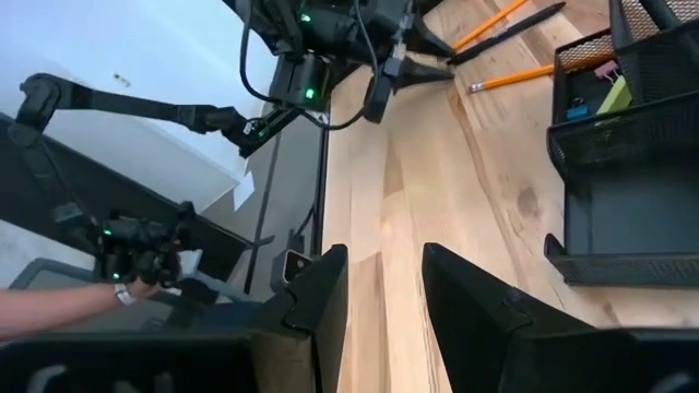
Operator: Gripper-frame vertical error to the organizer at pixel (653, 23), in cm? Tell me briefly.
Robot: Roughly 8.2 cm up.
Operator: Based on this wrist cam shot, is the dark pen left of where the TCP is now? Write 1 for yes and 0 for no.
Robot: 0
Operator: How far laterally do the gripper fingers have to travel to be aligned with the organizer at pixel (653, 23), in cm? Tell me briefly.
Robot: My estimate is 18.4 cm to the right.
Operator: How far does the hand need to go straight ahead to be even with the organizer at pixel (653, 23), in cm? Tell me briefly.
Robot: About 16.1 cm.
